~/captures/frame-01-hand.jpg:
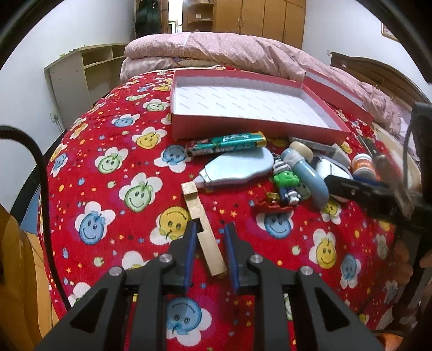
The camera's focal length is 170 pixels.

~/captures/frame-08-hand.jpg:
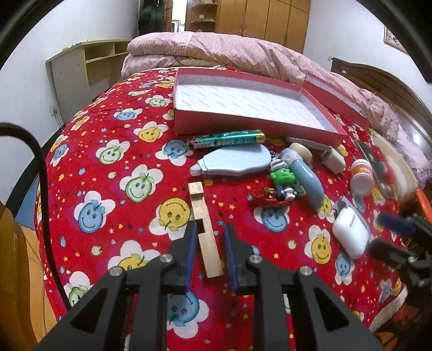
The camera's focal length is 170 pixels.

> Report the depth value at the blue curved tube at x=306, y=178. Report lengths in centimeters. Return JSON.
{"estimate_cm": 14.0}
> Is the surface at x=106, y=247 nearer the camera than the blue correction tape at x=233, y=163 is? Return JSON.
{"estimate": true}
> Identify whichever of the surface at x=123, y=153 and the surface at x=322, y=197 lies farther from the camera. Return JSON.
{"estimate": "surface at x=123, y=153"}
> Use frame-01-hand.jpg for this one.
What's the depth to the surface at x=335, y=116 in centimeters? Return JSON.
{"estimate_cm": 21.8}
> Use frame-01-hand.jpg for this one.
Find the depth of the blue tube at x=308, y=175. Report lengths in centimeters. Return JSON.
{"estimate_cm": 13.7}
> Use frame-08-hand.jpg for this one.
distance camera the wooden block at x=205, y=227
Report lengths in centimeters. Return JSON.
{"estimate_cm": 12.2}
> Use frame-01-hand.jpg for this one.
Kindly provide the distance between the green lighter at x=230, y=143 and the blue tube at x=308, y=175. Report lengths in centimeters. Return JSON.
{"estimate_cm": 8.2}
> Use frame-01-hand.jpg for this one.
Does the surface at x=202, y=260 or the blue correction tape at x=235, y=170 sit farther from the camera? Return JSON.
{"estimate": "blue correction tape at x=235, y=170"}
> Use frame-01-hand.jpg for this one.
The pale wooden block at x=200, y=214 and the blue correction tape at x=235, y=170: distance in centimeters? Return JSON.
{"estimate_cm": 5.1}
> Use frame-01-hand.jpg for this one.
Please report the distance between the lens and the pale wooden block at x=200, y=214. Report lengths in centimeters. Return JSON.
{"estimate_cm": 12.8}
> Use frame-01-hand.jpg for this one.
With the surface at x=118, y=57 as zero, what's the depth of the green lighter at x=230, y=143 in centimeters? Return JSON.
{"estimate_cm": -101.4}
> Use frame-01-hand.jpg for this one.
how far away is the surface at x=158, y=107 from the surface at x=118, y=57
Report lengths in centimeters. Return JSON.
{"estimate_cm": 179.3}
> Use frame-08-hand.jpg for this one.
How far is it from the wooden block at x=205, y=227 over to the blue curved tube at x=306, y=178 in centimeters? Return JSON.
{"estimate_cm": 10.6}
